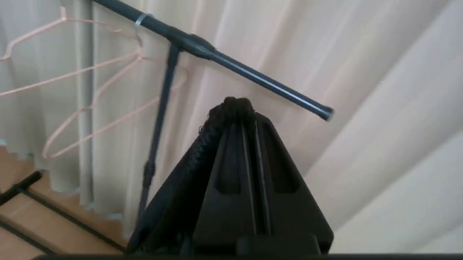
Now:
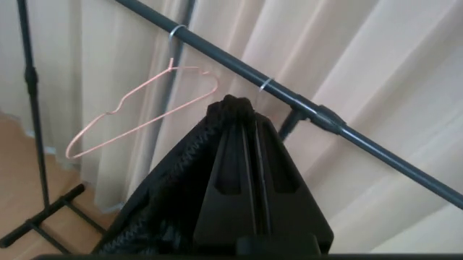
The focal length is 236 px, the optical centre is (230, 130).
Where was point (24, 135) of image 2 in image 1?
out of view
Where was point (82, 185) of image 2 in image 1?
[37, 173]
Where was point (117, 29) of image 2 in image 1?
out of view
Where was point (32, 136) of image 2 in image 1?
out of view
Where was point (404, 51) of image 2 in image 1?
out of view
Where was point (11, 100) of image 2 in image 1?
out of view
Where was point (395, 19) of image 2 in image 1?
out of view
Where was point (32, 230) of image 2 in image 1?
out of view
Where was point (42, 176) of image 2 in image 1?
out of view
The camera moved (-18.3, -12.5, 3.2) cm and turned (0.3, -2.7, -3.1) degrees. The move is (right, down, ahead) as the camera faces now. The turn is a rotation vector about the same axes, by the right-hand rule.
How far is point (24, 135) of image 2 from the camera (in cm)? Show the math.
Same point in image 1: out of view, so can't triangulate
Estimated depth: about 146.6 cm
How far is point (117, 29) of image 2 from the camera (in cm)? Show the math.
Same point in image 1: out of view, so can't triangulate
Estimated depth: about 69.5 cm
